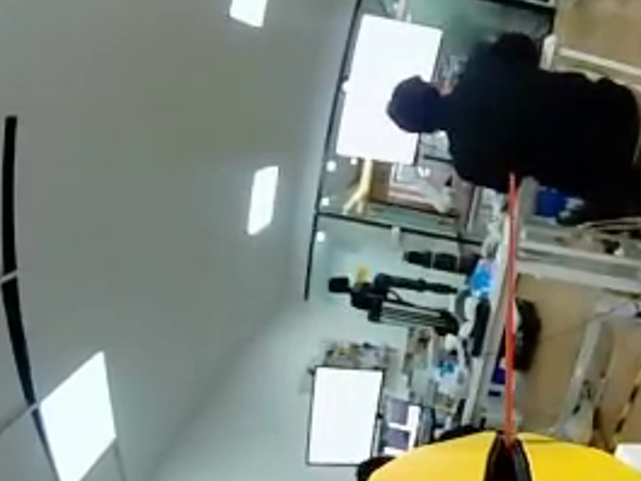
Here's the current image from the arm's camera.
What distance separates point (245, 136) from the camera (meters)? 4.11 meters.
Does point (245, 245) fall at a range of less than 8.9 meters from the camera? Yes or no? Yes.
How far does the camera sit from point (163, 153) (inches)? 118 inches.
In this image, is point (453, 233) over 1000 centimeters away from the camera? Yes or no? No.
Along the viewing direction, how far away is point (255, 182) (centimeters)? 455 centimeters.
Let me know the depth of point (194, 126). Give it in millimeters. 3278 millimeters.
